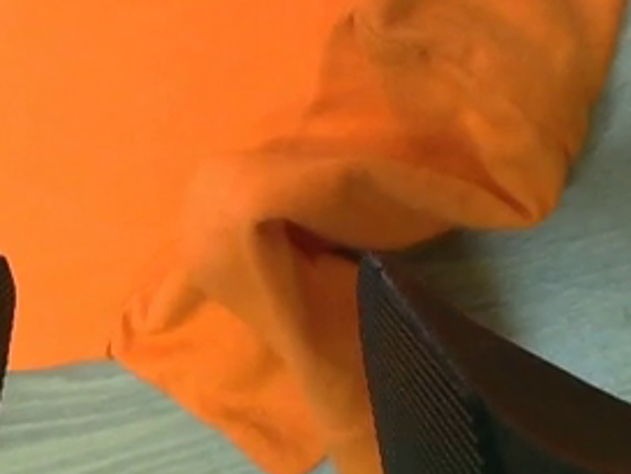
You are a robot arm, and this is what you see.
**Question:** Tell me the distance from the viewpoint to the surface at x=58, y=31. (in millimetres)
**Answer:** 260 mm.

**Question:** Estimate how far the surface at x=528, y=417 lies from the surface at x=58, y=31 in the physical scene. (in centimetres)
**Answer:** 21.3 cm.

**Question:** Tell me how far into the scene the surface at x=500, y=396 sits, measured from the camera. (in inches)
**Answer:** 3.6 in.

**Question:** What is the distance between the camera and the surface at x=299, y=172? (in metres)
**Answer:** 0.180 m.

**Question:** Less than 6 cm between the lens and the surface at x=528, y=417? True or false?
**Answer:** False.

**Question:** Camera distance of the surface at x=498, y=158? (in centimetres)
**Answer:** 19.4 cm.

